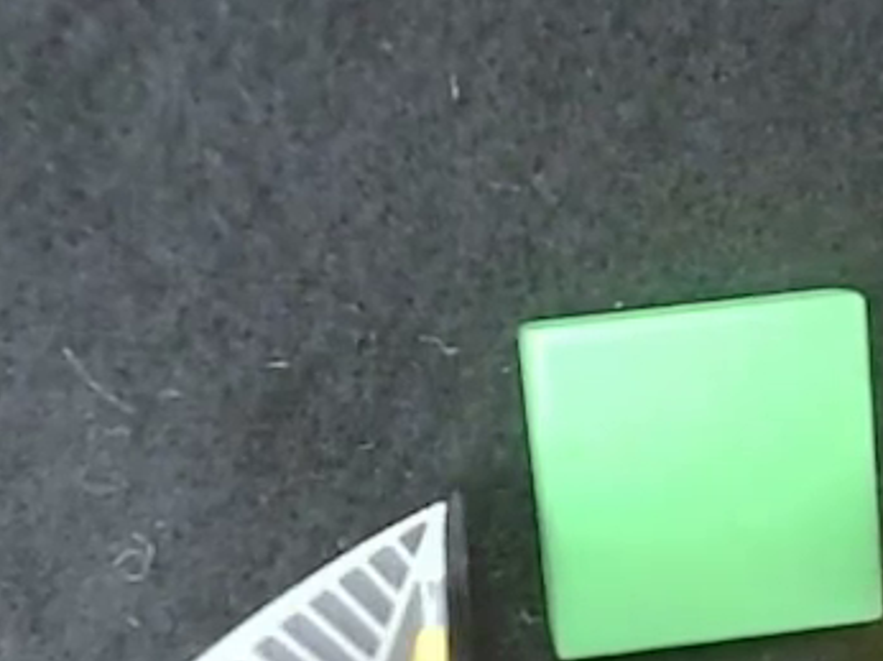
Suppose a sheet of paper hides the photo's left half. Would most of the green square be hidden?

no

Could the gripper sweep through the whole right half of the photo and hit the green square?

yes

